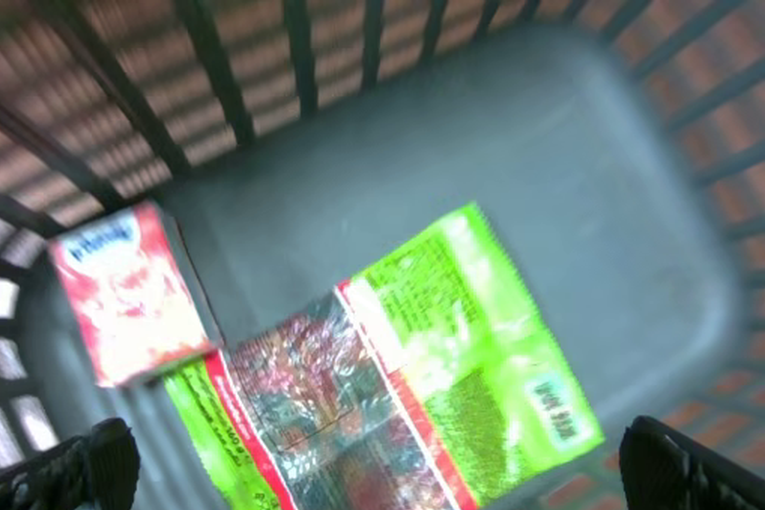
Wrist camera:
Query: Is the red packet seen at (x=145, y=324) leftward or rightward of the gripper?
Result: Left.
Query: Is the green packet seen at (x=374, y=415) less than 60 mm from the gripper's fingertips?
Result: Nope.
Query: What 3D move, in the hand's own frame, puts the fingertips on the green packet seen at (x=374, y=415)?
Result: Left by 2 mm, then down by 93 mm, then forward by 109 mm.
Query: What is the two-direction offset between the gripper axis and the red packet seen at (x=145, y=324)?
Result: Left by 107 mm, then down by 47 mm.
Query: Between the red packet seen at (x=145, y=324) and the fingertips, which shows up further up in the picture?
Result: The red packet seen at (x=145, y=324).
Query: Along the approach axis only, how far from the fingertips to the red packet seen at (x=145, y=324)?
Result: Approx. 118 mm.
